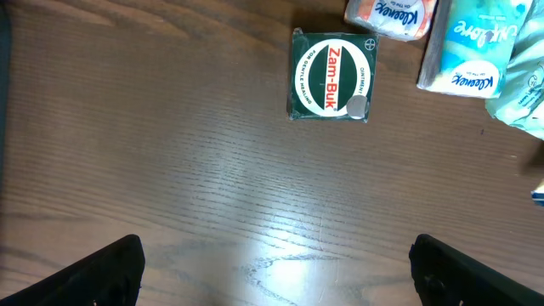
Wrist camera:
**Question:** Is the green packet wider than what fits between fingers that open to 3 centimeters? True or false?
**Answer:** True.

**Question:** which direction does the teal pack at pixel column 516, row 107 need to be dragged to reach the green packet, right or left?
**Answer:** left

